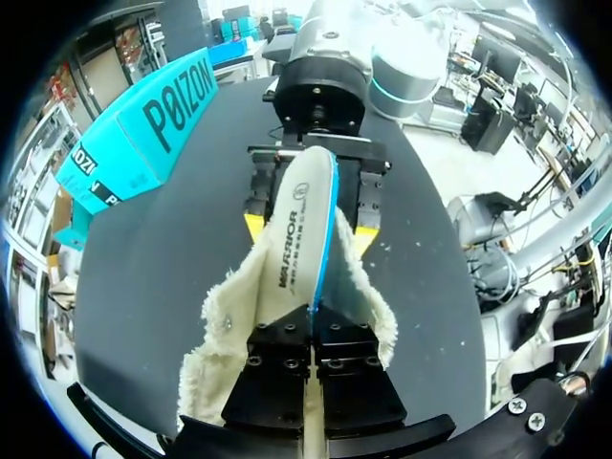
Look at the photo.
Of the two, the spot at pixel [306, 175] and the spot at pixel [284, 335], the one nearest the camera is the spot at pixel [284, 335].
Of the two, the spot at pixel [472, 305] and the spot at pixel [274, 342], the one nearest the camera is the spot at pixel [274, 342].
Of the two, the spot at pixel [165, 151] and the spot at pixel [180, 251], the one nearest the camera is the spot at pixel [180, 251].
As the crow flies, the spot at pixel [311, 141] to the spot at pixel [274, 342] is 162 millimeters.
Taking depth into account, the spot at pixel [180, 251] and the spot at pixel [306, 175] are 181 millimeters apart.
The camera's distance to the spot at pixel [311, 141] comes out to 170 millimeters.
